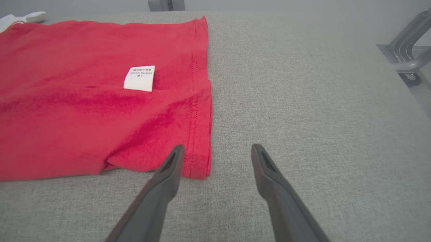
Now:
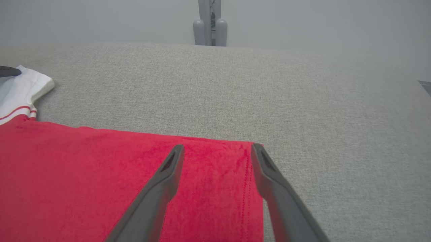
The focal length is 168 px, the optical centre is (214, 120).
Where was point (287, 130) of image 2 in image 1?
[237, 71]
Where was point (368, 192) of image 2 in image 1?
[315, 114]
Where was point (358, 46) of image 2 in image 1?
[316, 12]
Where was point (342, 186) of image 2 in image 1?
[290, 111]
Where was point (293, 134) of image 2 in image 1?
[243, 74]
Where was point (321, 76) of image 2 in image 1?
[270, 25]
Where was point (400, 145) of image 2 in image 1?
[344, 74]
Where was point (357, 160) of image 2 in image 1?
[303, 89]
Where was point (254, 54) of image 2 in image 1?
[205, 13]
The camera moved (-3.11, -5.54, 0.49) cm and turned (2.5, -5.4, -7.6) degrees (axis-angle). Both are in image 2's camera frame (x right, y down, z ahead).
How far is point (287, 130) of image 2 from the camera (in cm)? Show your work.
Match in image 1: (237, 71)
Lens distortion: small
Without the rotation = (237, 71) rotated by (-2.5, 5.4, 7.6) degrees = (259, 83)
Parallax in y = 83 - 130 = -47 px
Pixels from centre = 83 - 120 = -37 px
Depth = (focal length × move down - pixels from centre × move ahead) / parallax = (168 × (-5.54) - (-37) × 0.49) / (-47) = (-930.72 - (-18.13)) / (-47) = -912.59 / (-47) = 19.4 cm
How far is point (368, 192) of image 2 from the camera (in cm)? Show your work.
Match in image 1: (315, 114)
Lens distortion: too large to triangulate
Depth ≈ 16.0 cm
